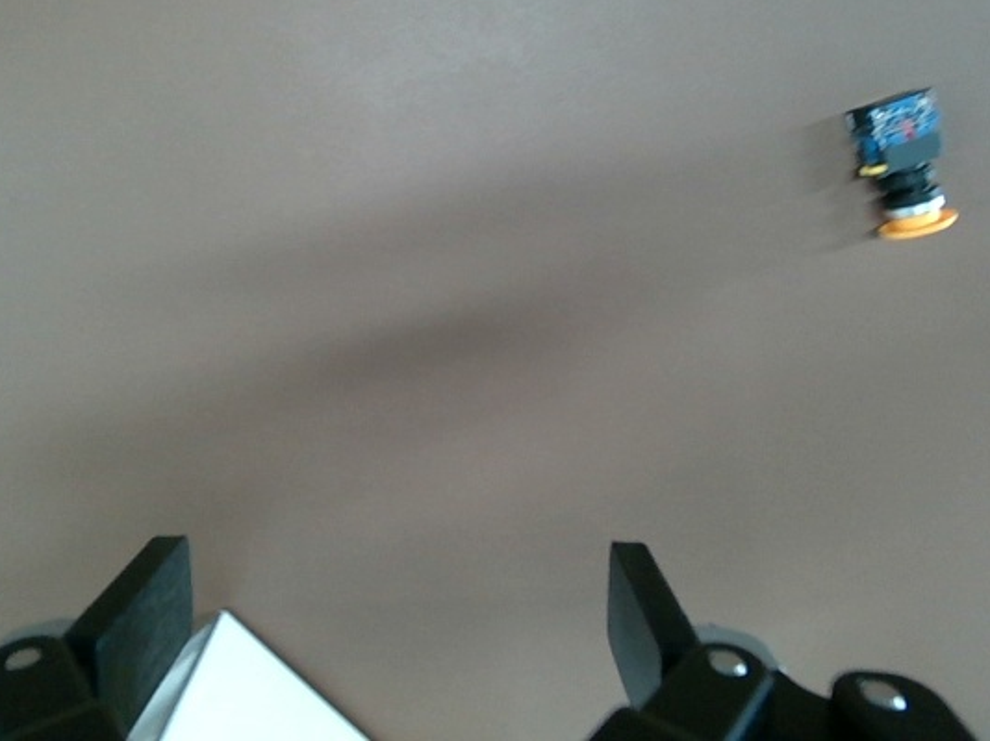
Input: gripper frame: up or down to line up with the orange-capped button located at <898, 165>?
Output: up
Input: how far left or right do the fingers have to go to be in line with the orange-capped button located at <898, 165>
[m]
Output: 0.263 meters right
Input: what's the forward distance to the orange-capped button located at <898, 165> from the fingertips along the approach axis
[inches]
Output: 9.8 inches
